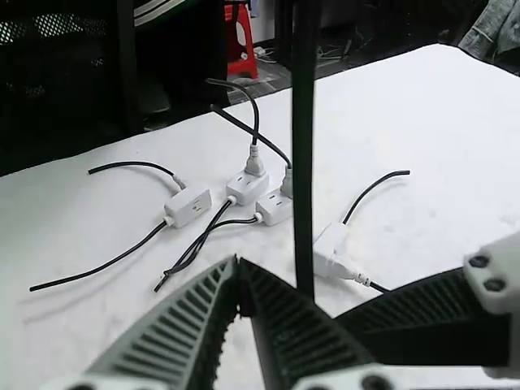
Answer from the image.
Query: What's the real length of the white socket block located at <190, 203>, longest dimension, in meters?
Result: around 0.050 meters
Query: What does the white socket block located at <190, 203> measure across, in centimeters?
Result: around 2.8 centimeters
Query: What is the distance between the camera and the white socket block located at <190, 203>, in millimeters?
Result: around 350 millimeters
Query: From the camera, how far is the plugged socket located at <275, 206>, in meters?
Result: around 0.349 meters
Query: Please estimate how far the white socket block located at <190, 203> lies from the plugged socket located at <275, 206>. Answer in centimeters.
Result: around 8.0 centimeters
